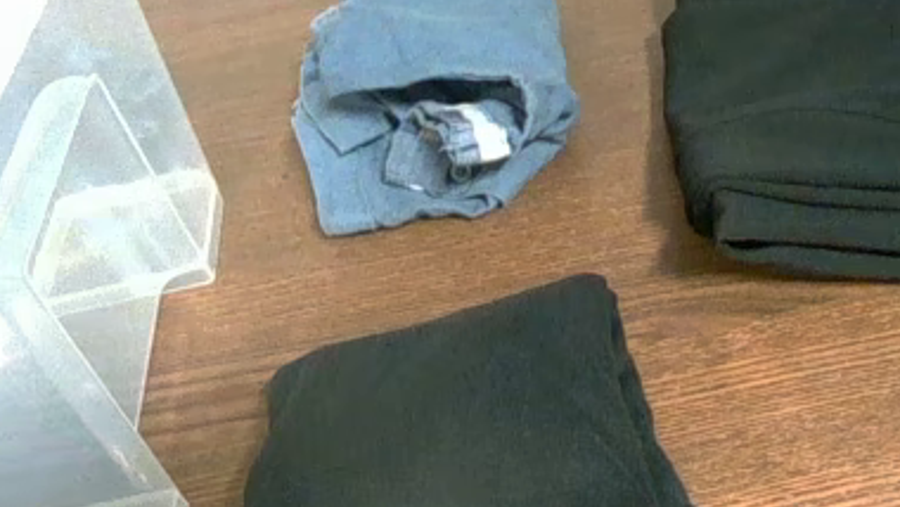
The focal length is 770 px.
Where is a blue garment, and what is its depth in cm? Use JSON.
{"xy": [436, 98], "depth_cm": 32.0}
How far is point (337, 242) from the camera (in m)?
0.323
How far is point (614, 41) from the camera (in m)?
0.402
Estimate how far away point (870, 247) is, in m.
0.262
